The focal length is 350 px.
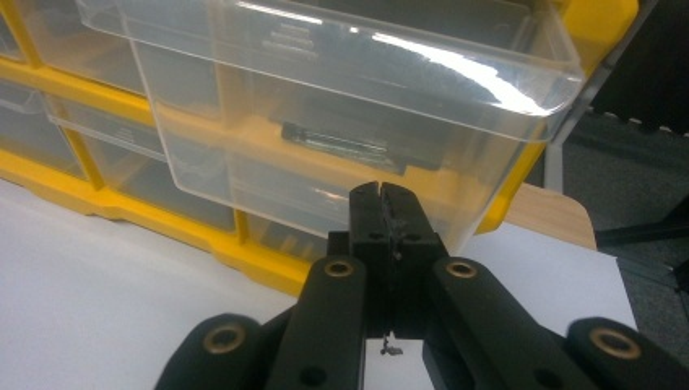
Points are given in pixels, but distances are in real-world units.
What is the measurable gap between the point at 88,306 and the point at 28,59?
0.150 metres

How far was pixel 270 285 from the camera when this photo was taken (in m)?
0.246

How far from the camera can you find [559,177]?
1.413 meters

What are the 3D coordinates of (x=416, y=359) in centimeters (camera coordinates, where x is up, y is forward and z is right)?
(-10.6, 22.5, 4.7)

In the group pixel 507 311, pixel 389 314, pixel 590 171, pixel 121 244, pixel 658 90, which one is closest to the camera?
pixel 507 311

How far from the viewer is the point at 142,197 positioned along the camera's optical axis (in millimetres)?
254

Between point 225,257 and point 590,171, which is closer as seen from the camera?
point 225,257

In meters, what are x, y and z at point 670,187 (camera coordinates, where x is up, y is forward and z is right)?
(0.028, 1.460, 1.359)

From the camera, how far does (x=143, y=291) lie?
237 mm

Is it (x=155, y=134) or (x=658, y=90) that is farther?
(x=658, y=90)

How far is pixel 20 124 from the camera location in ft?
0.799

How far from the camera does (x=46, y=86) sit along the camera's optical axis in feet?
0.653

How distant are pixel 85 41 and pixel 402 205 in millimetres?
185

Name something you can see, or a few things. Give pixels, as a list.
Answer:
- clear plastic drawer (342, 98)

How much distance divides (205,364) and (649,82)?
220.3 cm

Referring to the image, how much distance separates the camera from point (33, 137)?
0.250 meters

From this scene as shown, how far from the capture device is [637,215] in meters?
1.311

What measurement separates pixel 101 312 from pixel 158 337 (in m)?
0.042
